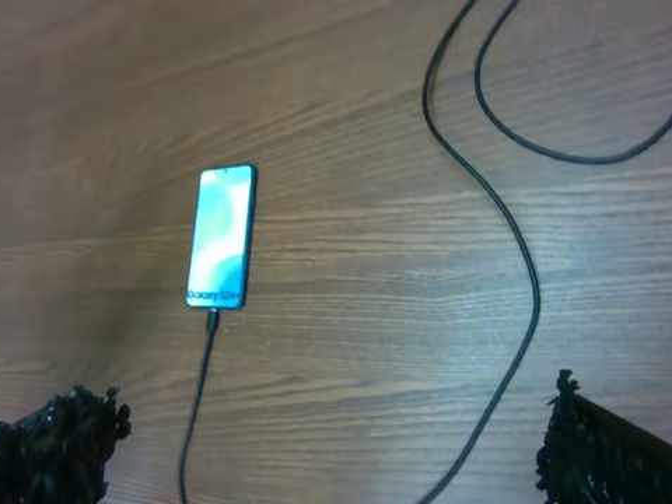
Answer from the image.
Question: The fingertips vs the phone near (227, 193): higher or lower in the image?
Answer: In the image, the fingertips appear lower than the phone near (227, 193).

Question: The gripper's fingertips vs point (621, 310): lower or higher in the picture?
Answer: The gripper's fingertips are lower in the picture.

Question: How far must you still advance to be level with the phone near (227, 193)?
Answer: 413 millimeters in the pointing direction.

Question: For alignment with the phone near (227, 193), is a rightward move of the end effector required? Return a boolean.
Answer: False

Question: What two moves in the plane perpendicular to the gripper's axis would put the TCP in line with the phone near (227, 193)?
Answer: Move 121 millimeters left and 82 millimeters down.

